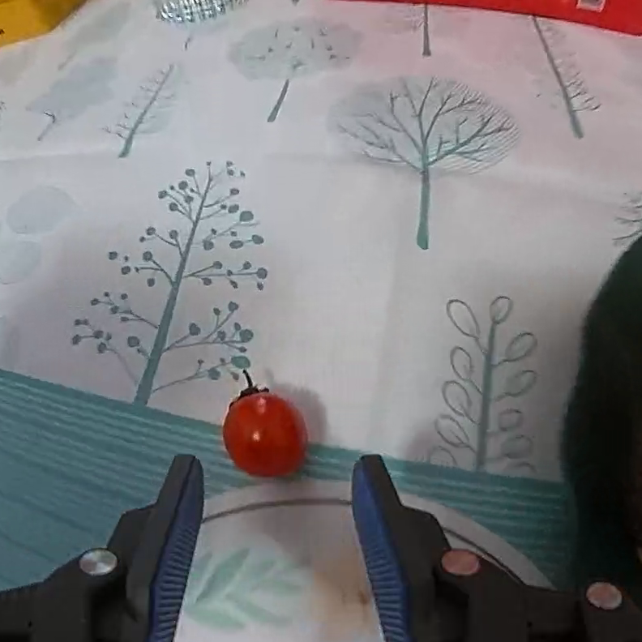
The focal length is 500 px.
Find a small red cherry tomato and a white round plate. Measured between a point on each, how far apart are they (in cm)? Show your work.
Small red cherry tomato: pixel (265, 434), depth ≈ 15.1 cm
White round plate: pixel (276, 633), depth ≈ 14.1 cm
Gap in the image plane ≈ 6.7 cm
Depth gap = 15.1 - 14.1 = 1.0 cm
Distance = √(gap in the image plane² + depth gap²) = √(6.7² + 1.0²) = 6.8 cm
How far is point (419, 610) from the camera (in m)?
0.070
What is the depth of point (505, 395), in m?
0.164
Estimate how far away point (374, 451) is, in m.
0.164
